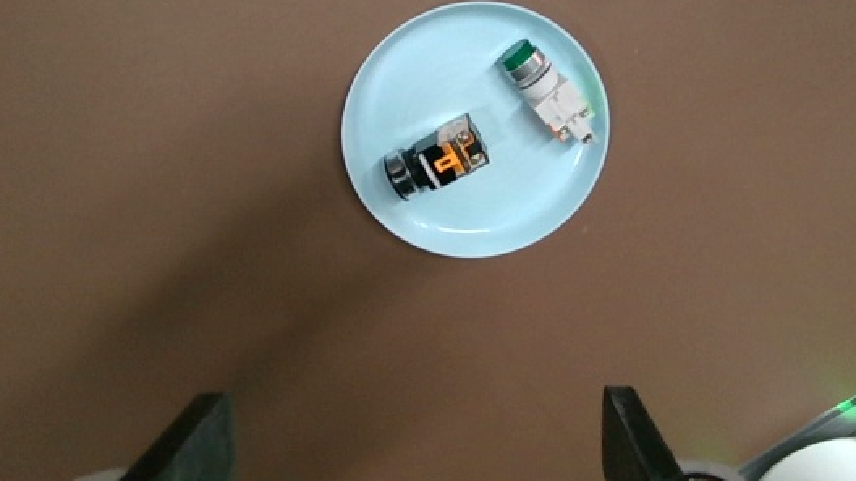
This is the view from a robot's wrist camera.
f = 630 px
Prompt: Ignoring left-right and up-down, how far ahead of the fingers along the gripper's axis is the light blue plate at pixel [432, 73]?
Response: 27.2 centimetres.

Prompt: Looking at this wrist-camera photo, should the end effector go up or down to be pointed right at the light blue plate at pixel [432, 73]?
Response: Up.

